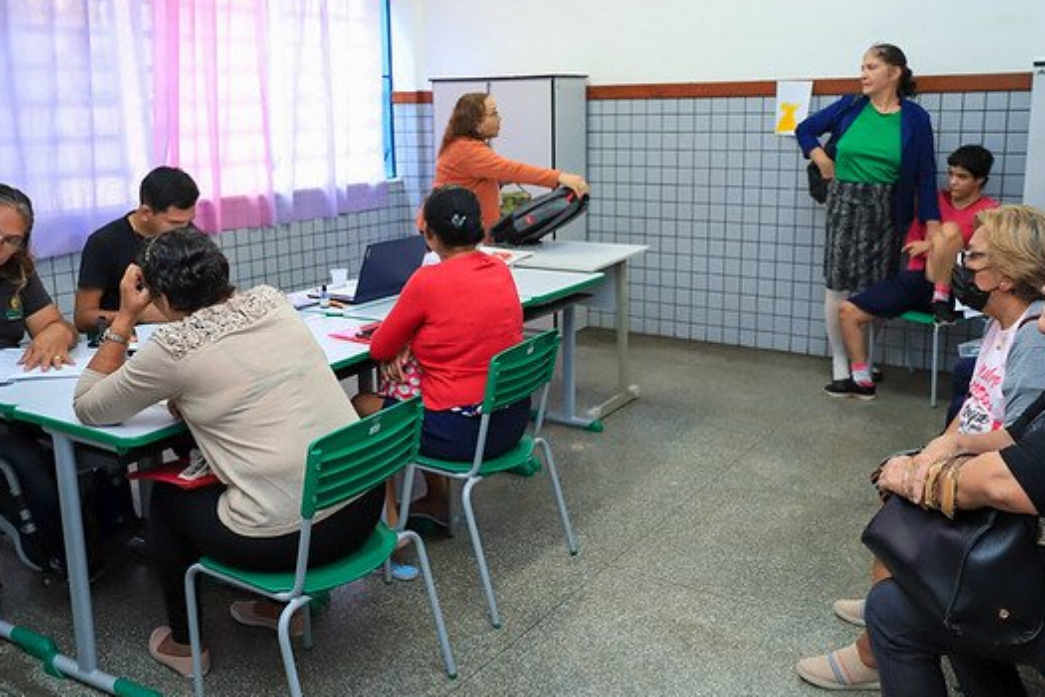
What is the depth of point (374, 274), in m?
3.760
